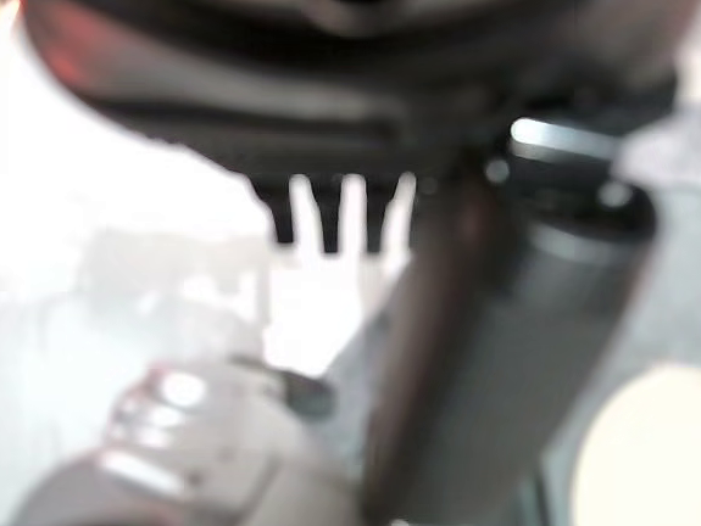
What's the distance from my viewpoint to pixel [277, 317]?
It's roughly 49.2 centimeters from the lens.
Please identify which of pixel [231, 483] and pixel [222, 291] is nearest the camera.
Pretty sure it's pixel [231, 483].
Find the depth of pixel [373, 235].
I'd say 16.3 centimeters.
What depth would a depth sensor at the camera report for pixel [198, 297]?
Roughly 47.6 centimeters from the viewpoint.
Camera distance of pixel [148, 287]?
The depth is 46.8 centimeters.
